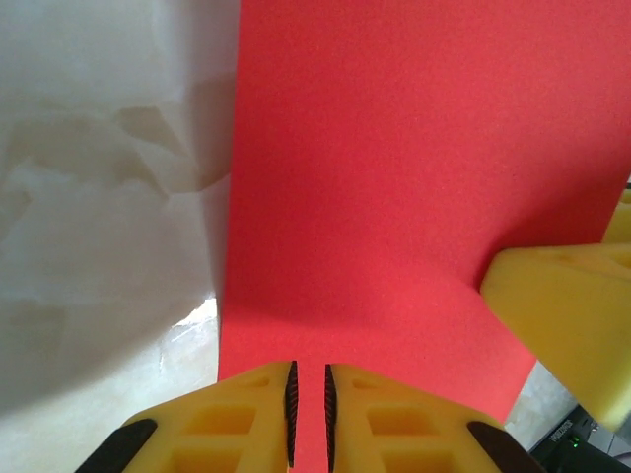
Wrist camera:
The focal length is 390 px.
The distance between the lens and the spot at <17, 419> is 9 cm.
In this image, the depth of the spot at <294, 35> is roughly 8 cm.
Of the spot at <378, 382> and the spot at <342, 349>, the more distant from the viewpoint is the spot at <342, 349>.
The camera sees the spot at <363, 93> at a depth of 8 cm.
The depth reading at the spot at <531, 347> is 9 cm.
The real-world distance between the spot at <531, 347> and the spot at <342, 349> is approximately 5 cm.
